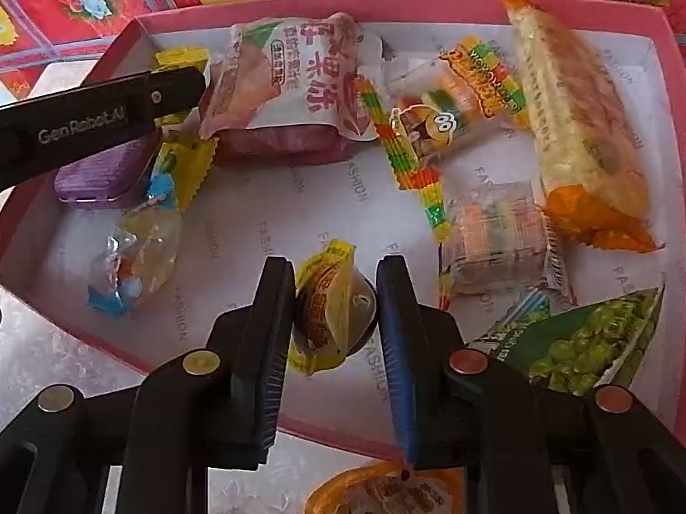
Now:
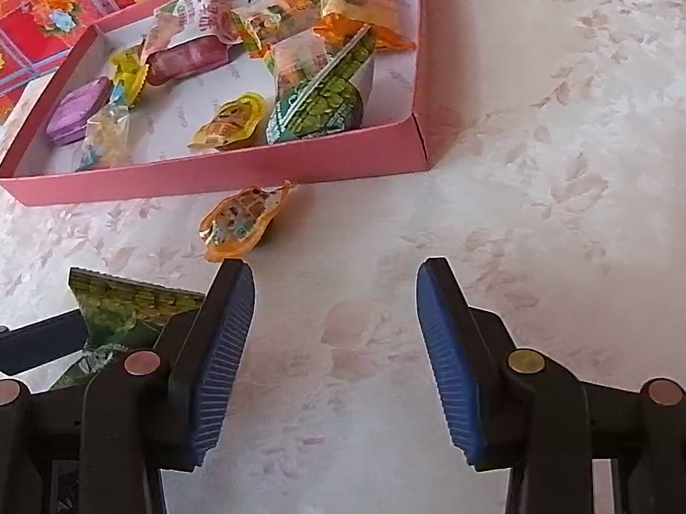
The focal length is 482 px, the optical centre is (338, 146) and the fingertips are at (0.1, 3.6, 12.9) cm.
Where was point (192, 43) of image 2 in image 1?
[292, 128]
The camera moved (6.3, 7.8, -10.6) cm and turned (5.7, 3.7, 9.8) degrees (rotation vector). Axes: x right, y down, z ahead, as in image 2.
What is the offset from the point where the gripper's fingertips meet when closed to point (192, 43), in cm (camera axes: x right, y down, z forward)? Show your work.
In image 1: (292, 128)
Lens distortion: small
Without the rotation = (292, 128) rotated by (-5.7, -3.7, -9.8) degrees = (262, 187)
Shift in y = 187 - 43 = 144 px
Pixels from centre = 187 - 146 = 41 px
Depth = (focal length * move down - pixels from centre * move ahead) / shift = (482 * 7.8 - 41 * (-10.6)) / 144 = (3759.6 - (-434.6)) / 144 = 4194.2 / 144 = 29.1 cm
Right of the camera ≈ -9.3 cm
Down from the camera ≈ -6.6 cm
From the fingertips = (right, down, depth) - fingertips = (-9.3, -6.6, 29.1) - (0.1, 3.6, 12.9) = (-9.4, -10.2, 16.2) cm
Between the fingers? no
